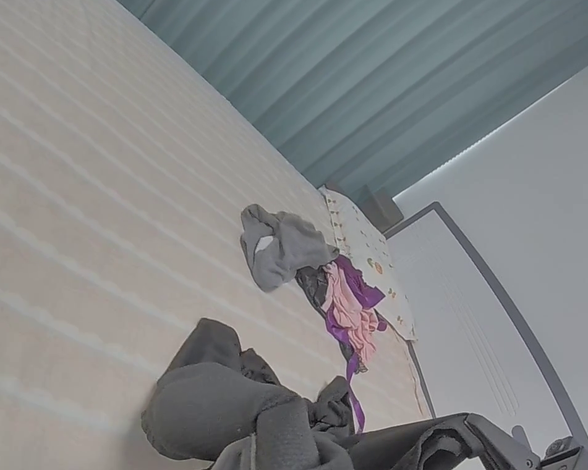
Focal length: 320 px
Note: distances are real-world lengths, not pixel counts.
direct distance the spot at (34,98)–the spot at (436,117): 1.86m
the spot at (100,156) camera range: 0.45m
the spot at (34,98) camera depth: 0.40m
far object the spot at (384,85) vs the spot at (21,79): the spot at (384,85)
range to the spot at (109,378): 0.26m
viewer distance to the spot at (436,117): 1.74m
the spot at (346,21) camera range: 1.44m
